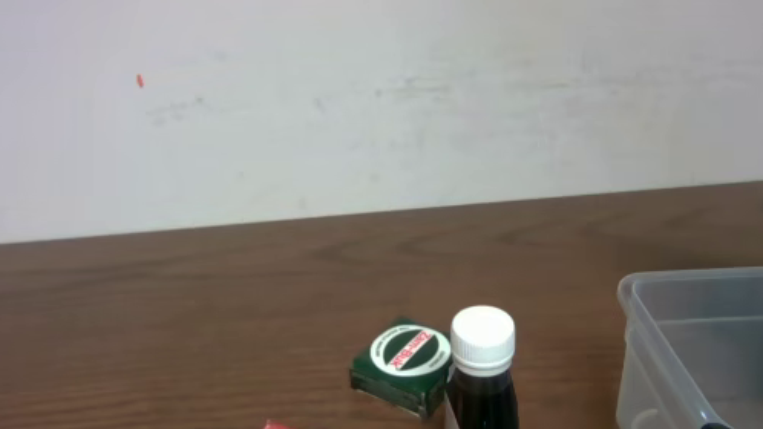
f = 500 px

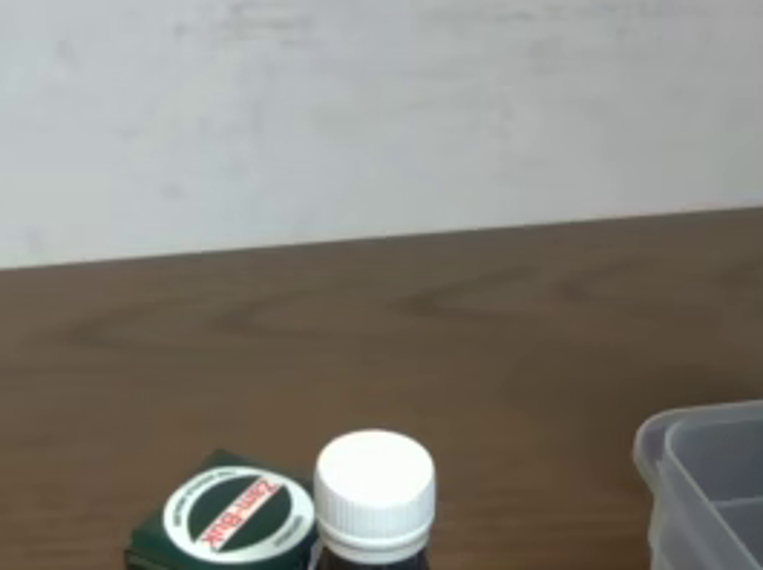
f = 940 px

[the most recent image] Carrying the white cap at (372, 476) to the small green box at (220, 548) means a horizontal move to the left in the frame.
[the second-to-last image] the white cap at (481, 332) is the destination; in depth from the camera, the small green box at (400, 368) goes closer
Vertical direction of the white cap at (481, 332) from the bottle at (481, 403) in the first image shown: up
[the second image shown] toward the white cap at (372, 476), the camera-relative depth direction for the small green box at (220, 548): closer
